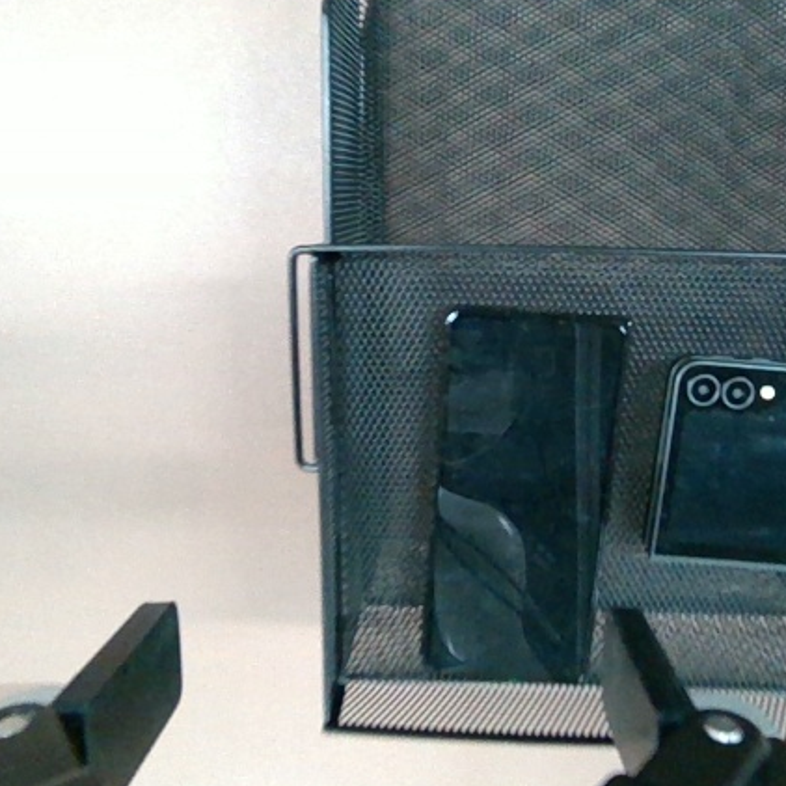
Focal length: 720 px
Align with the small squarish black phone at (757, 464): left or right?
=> right
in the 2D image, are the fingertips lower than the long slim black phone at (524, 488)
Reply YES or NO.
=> YES.
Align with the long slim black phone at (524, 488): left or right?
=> right
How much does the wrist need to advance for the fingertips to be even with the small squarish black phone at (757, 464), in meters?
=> 0.118
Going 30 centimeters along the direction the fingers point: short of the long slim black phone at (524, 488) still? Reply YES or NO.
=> NO.
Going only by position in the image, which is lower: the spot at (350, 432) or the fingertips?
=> The fingertips.
